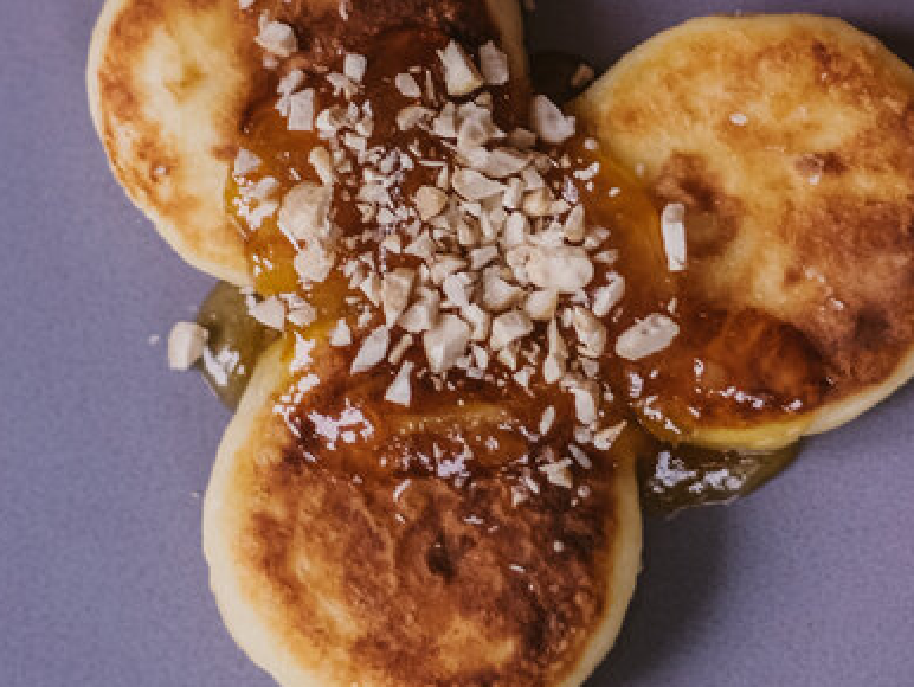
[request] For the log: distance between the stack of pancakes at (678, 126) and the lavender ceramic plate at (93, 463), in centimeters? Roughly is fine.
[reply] 10
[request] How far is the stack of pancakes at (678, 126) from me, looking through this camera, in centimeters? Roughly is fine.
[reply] 45
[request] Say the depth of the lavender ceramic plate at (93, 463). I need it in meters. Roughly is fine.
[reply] 0.47
